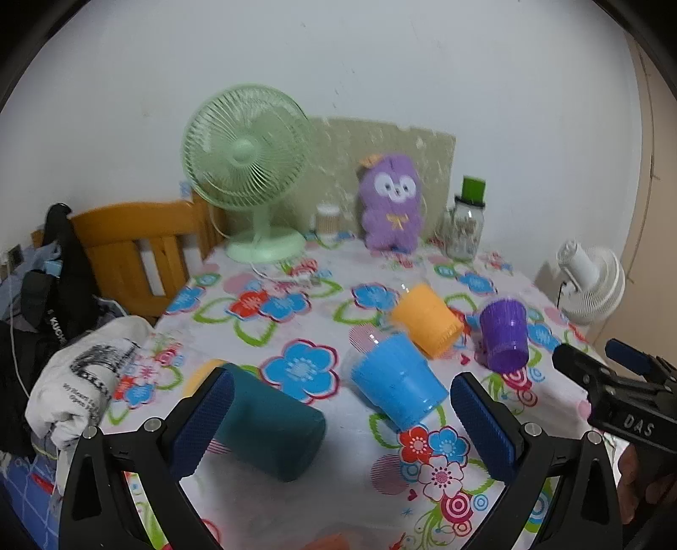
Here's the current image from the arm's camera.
Distance from camera: which is greater, the teal cup at (271, 436) or the purple cup at (506, 334)?
a) the teal cup
b) the purple cup
Answer: b)
Distance from camera: which is greater, the green fan at (246, 169) or the spot at (463, 456)?
a) the green fan at (246, 169)
b) the spot at (463, 456)
Answer: a)
Distance from camera: which is greater, the wooden chair at (140, 246) or the flowered tablecloth at (262, 499)?
a) the wooden chair
b) the flowered tablecloth
Answer: a)
Distance from camera: which is greater, the blue cup at (398, 385) or the purple plush toy at (392, 203)?
a) the blue cup
b) the purple plush toy
Answer: b)
Distance from camera: which is greater, the spot at (201, 244) or the orange cup at (427, 320)?
a) the spot at (201, 244)
b) the orange cup at (427, 320)
Answer: a)
